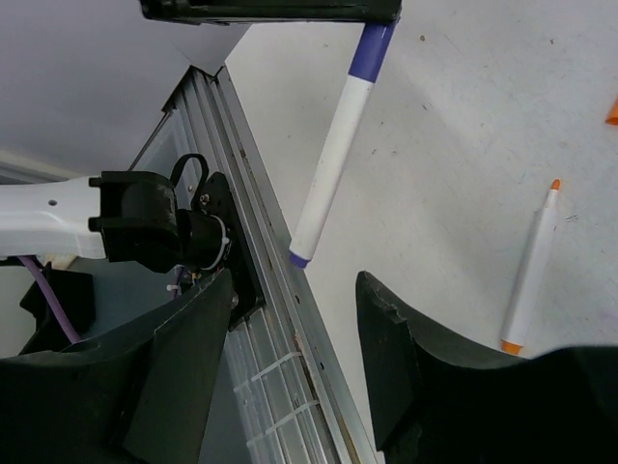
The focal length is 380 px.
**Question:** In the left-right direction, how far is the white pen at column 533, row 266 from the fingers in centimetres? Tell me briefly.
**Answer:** Maybe 14.9 centimetres right.

